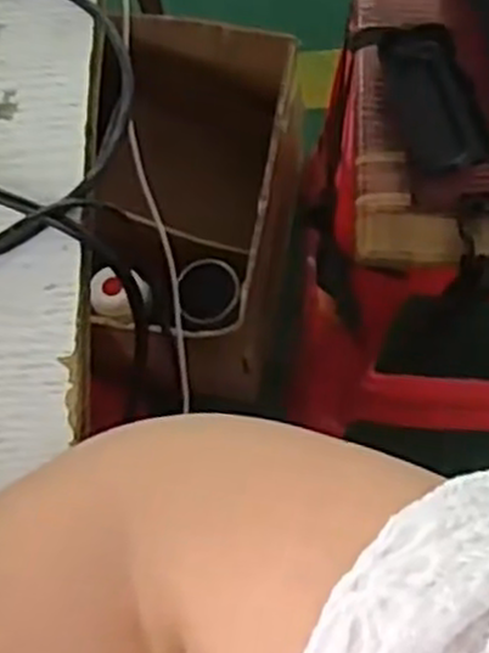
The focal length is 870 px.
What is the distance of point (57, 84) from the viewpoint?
1.208ft

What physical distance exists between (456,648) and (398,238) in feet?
1.240

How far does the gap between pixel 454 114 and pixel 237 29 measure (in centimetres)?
43.3

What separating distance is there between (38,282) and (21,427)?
0.177ft

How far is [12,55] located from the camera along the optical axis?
1.219 ft

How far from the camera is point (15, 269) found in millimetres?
342

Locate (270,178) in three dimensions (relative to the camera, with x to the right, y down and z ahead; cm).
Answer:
(2.7, -15.0, 86.7)

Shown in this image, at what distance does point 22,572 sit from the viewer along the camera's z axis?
0.244 meters

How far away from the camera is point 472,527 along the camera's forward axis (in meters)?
0.207

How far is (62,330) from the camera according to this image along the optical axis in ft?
1.092

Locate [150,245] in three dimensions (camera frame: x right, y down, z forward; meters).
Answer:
(-0.096, -0.087, 0.917)

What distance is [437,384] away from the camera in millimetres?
849

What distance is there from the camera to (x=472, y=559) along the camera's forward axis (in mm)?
196

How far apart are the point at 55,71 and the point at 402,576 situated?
261 mm

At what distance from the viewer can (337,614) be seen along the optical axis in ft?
0.674

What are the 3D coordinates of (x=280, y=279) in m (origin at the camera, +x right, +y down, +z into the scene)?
(0.040, -0.053, 0.952)
